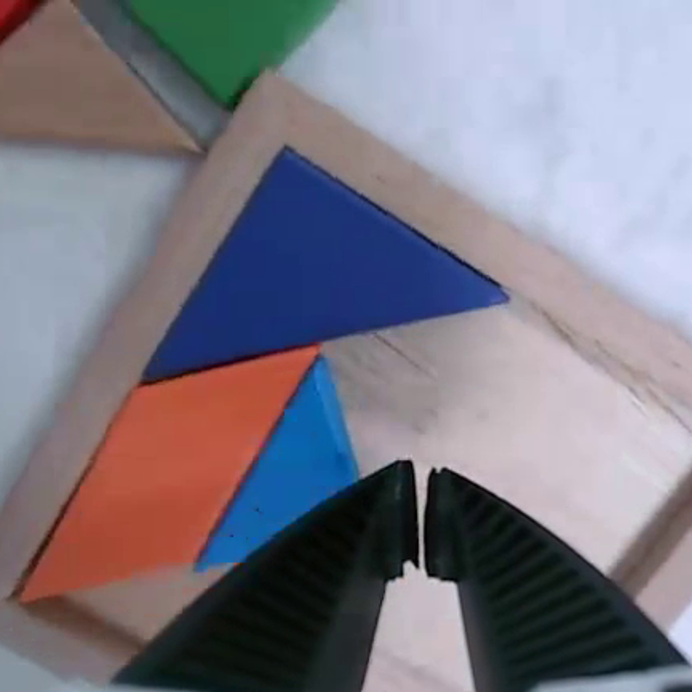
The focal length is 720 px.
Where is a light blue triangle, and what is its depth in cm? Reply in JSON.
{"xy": [304, 464], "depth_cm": 13.2}
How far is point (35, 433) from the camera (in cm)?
13.4
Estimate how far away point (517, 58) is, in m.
0.122
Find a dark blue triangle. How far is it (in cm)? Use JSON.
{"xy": [315, 267], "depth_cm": 12.1}
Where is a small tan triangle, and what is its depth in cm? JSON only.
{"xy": [51, 83], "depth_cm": 11.3}
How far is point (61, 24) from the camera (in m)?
0.112
